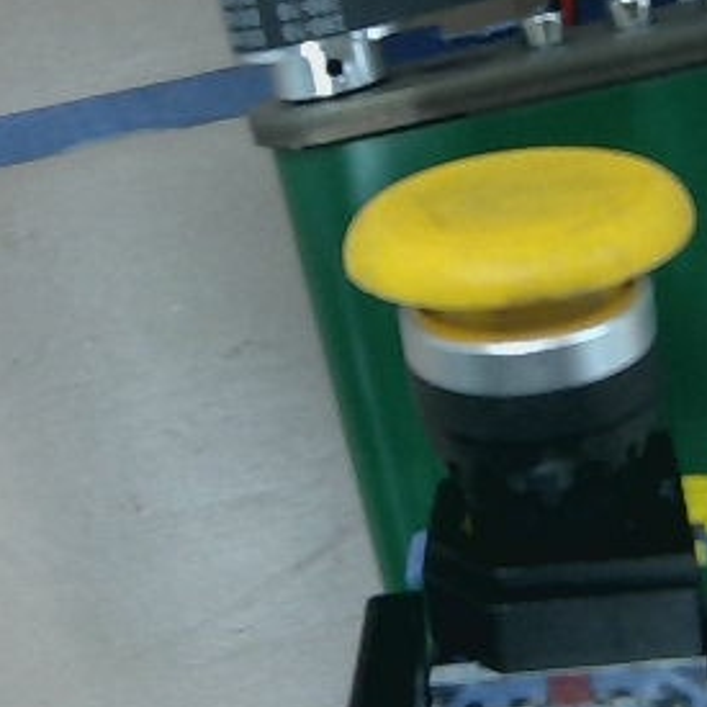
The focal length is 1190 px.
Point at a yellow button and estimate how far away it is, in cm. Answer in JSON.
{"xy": [512, 230], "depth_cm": 12.5}
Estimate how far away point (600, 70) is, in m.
0.175
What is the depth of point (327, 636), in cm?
28.3
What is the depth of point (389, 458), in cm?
19.2
